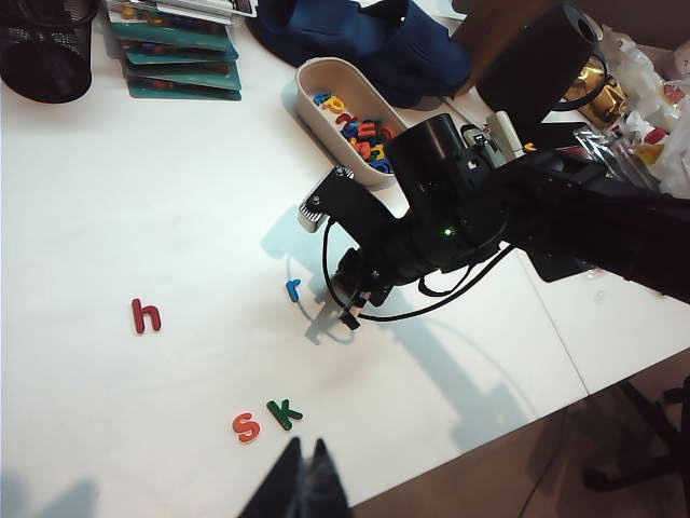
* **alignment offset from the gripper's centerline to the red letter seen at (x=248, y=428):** left by 8.8cm, then down by 26.5cm
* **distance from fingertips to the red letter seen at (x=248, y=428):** 37.1cm
